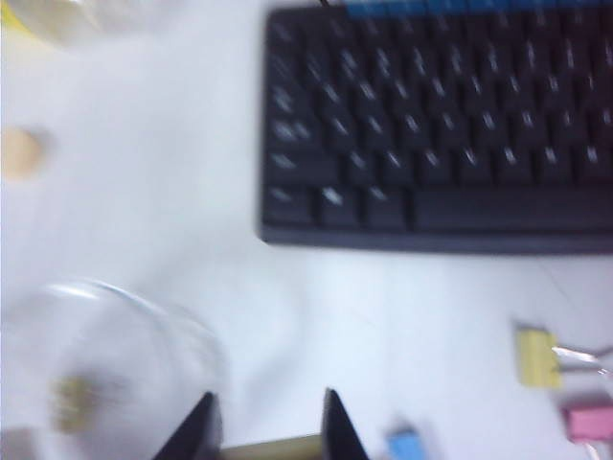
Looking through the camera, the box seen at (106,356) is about twenty-four centimetres away.
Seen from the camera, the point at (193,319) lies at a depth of twenty-four centimetres.
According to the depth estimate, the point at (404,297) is twenty-three centimetres from the camera.
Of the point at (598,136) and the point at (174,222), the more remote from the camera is the point at (174,222).
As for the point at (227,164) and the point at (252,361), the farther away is the point at (227,164).
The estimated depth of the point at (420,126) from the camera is twenty-two centimetres.
